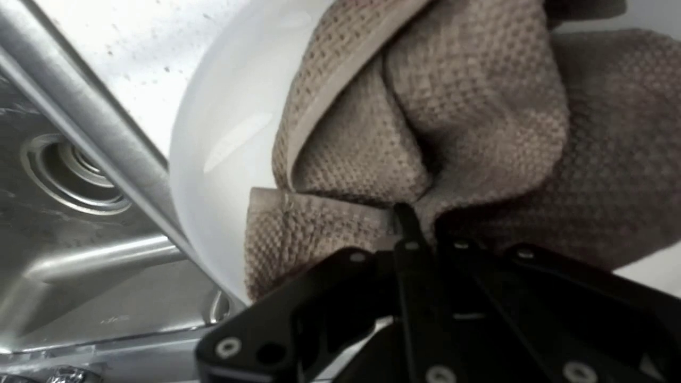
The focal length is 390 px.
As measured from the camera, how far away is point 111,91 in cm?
20.7

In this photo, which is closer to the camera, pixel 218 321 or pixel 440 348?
pixel 440 348

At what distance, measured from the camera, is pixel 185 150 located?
131 millimetres

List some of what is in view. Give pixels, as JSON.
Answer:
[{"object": "brown towel", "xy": [479, 96]}]

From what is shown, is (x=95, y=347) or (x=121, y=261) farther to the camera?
(x=121, y=261)

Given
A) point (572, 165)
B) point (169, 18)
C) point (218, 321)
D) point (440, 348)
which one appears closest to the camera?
point (440, 348)

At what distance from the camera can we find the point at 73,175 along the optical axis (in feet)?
1.490

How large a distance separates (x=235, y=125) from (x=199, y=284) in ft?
1.068

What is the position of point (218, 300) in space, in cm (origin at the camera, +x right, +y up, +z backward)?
(-12.9, -11.7, -40.0)

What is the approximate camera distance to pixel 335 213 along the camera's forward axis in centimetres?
14.5

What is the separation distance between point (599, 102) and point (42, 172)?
0.528 meters

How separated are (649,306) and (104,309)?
20.55 inches

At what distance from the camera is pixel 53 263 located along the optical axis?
51.2cm

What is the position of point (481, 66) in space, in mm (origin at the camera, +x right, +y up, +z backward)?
(41, 36, -115)

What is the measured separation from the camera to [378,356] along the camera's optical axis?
0.084m

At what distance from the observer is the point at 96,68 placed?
0.198 metres

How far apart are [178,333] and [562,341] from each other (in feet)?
1.343

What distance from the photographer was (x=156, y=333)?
412 mm
